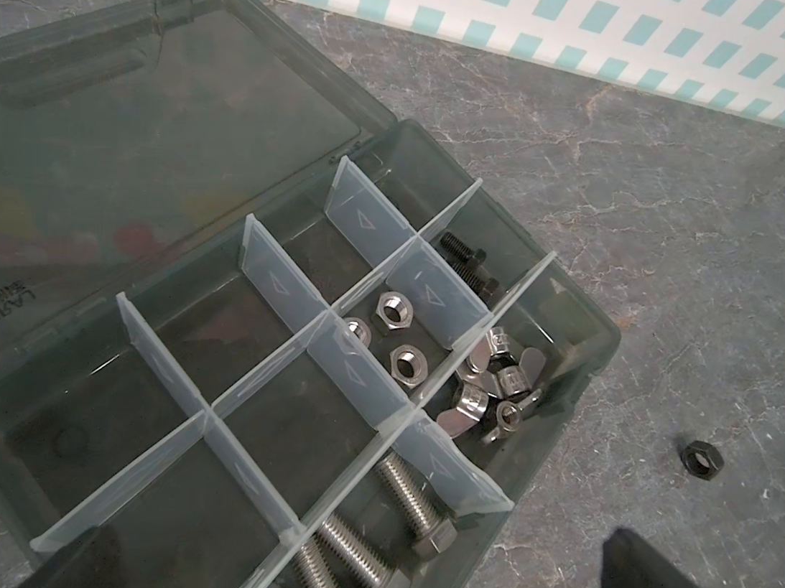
For the silver nut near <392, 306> to get to the dark grey organiser box near <114, 207>, it must be dragged across the image to the left.
Vertical direction in the photo, the silver nut to the box lid: up.
The silver nut is the target; the vertical direction the dark grey organiser box near <114, 207> needs to travel in the image is down.
If the box lid were picked up and set down at the silver nut, it would have traveled across the image to the right.
